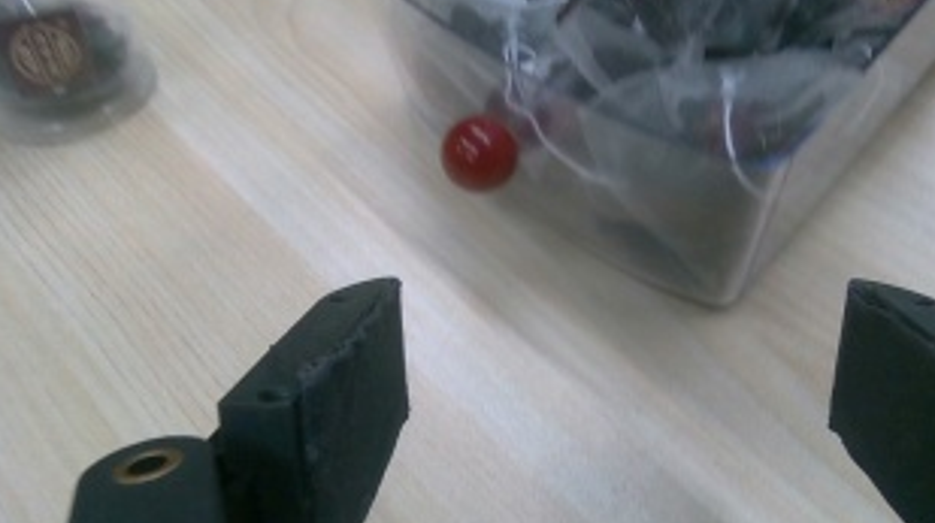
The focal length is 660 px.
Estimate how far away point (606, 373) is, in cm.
15.3
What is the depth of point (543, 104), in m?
0.133
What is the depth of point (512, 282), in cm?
16.7
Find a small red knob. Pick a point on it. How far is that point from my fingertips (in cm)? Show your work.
Where the fingertips would meet: at (610, 310), depth ≈ 11.2 cm
Small red knob: at (479, 149), depth ≈ 14.3 cm
Ahead = object depth - fingertip depth = 14.3 - 11.2 = 3.1 cm
Right of the fingertips ≈ -2.6 cm
Down from the fingertips ≈ -3.3 cm
Straight-line distance = √(ahead² + right² + down²) = √(3.1² + (-2.6)² + (-3.3)²) = 5.2 cm
